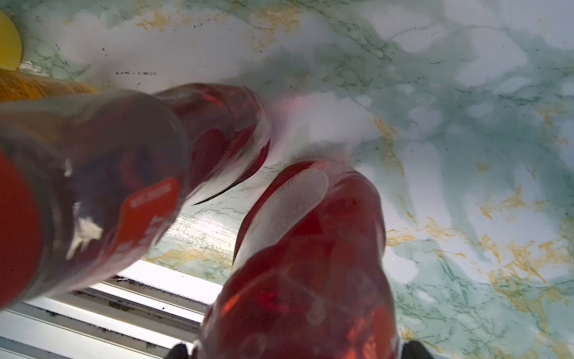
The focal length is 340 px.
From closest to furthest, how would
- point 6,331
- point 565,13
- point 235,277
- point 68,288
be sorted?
point 68,288
point 235,277
point 565,13
point 6,331

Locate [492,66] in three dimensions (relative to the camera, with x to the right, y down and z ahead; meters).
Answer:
(0.140, -0.073, 0.228)

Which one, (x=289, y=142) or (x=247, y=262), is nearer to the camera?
(x=247, y=262)

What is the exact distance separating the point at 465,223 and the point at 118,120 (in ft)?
0.78

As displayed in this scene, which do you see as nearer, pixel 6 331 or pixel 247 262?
pixel 247 262

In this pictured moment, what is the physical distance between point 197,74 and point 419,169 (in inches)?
6.50

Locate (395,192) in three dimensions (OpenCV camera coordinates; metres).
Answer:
(0.078, 0.008, 0.239)

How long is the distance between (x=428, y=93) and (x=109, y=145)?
21.4 centimetres

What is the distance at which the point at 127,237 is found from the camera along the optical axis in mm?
74

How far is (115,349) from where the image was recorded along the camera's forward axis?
24.9 centimetres

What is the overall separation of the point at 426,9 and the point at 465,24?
0.03m

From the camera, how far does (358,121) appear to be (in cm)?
23.2

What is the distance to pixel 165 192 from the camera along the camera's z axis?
8.1 centimetres

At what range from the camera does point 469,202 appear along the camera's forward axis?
240mm

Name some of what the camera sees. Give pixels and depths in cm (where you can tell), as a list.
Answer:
- dark red dish soap bottle [303,282]
- marble-print table [569,137]: 23.4 cm

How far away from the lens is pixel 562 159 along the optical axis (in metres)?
0.24

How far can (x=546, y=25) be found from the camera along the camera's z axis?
0.22 metres

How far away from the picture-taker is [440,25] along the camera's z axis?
224mm
